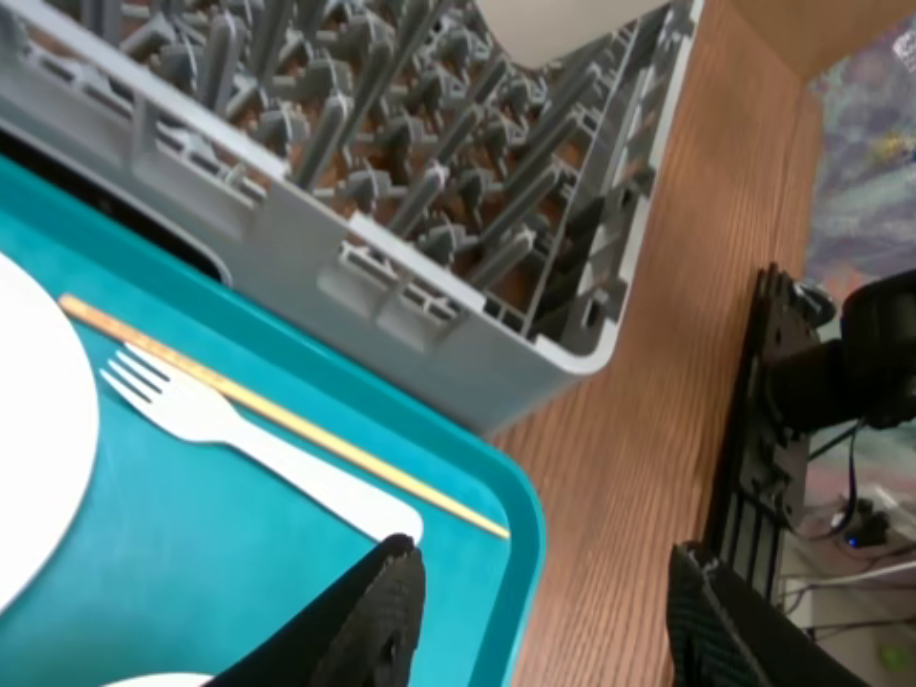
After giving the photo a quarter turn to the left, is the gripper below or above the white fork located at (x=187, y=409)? above
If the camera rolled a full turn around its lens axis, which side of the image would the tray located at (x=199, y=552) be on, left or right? left
